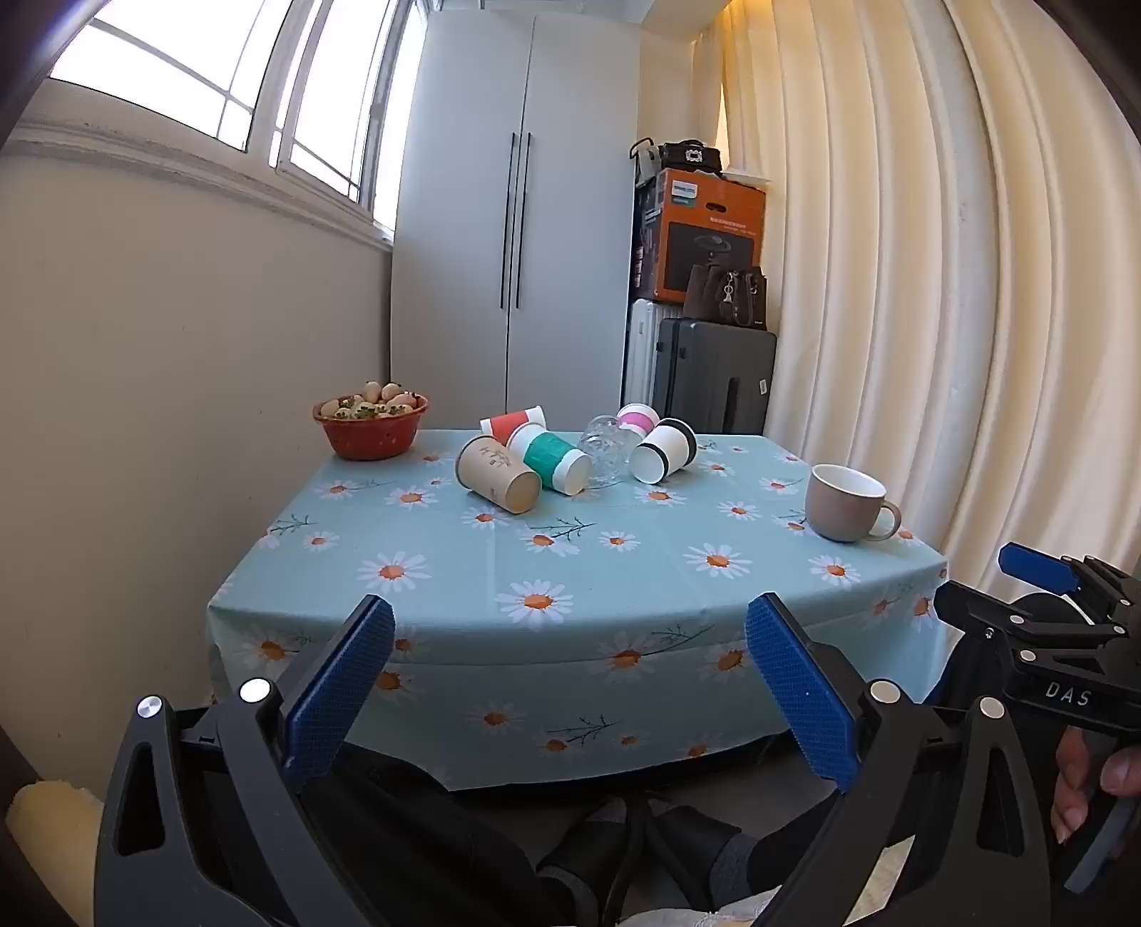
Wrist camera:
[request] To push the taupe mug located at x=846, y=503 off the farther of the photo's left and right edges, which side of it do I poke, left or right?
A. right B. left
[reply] A
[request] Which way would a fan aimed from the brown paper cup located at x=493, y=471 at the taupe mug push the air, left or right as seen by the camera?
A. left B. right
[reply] B
